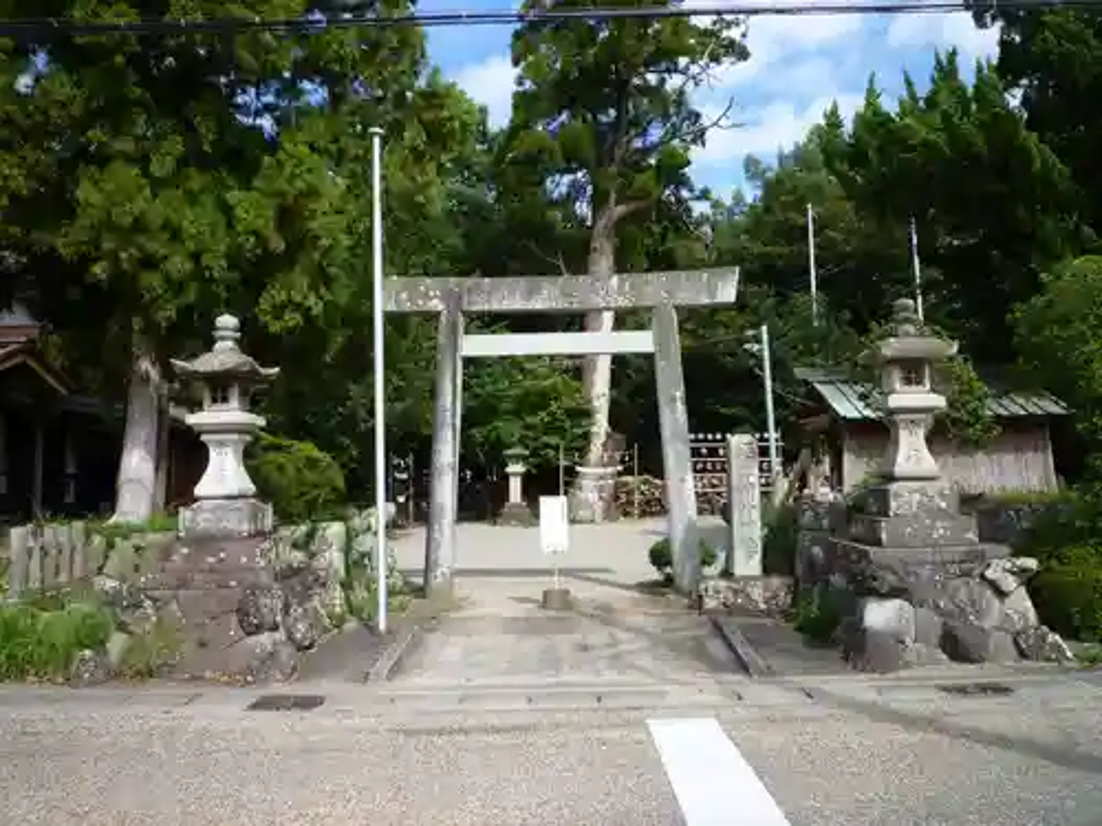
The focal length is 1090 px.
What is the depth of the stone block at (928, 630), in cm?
950.8
